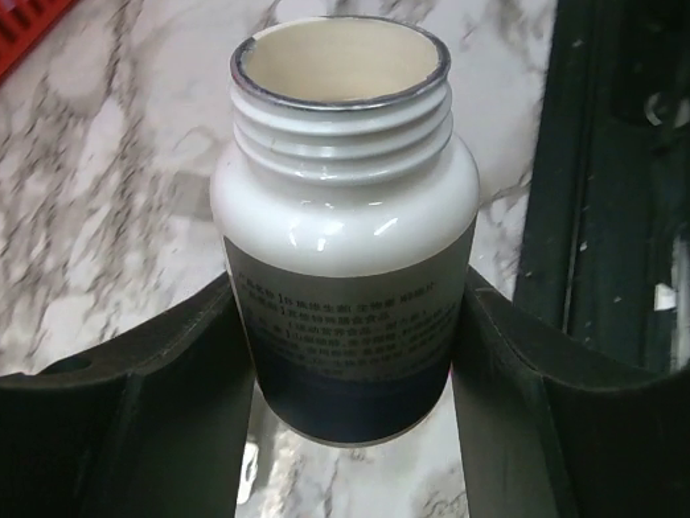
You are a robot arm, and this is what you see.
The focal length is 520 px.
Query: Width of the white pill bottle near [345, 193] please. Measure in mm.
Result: 43 mm
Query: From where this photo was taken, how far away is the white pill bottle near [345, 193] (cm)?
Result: 7.8 cm
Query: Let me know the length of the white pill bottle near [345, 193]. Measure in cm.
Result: 8.9 cm
